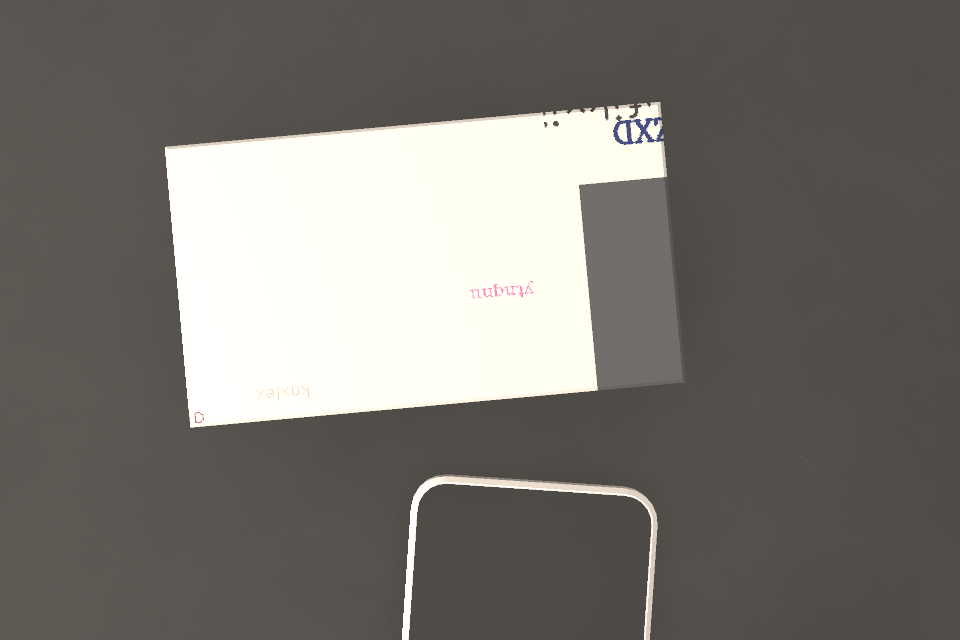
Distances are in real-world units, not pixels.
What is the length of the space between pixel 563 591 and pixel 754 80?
0.531 feet

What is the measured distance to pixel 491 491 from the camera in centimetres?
39.3

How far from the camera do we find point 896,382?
0.402m

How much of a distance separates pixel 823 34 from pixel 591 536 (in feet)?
0.540

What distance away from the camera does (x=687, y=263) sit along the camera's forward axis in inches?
15.82

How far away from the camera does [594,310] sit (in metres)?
0.323

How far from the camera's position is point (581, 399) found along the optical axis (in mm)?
402

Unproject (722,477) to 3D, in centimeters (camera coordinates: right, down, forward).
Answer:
(7.2, 4.7, 40.2)

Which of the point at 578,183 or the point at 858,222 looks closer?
the point at 578,183

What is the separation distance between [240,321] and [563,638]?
14.2cm

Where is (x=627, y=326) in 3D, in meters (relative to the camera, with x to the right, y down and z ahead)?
(0.035, 0.002, 0.323)

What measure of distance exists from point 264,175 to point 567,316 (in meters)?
0.080

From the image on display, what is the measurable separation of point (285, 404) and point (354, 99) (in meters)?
0.117

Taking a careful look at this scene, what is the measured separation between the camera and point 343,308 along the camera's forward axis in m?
0.323

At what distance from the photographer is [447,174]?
1.059 feet

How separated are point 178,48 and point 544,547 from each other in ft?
0.603

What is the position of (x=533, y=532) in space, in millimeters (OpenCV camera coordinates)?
(16, 62, 393)

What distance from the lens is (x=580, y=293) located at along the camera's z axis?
32.3 cm

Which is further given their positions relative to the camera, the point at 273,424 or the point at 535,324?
the point at 273,424

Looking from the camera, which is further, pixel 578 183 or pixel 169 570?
pixel 169 570

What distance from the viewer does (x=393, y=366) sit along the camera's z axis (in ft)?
1.059
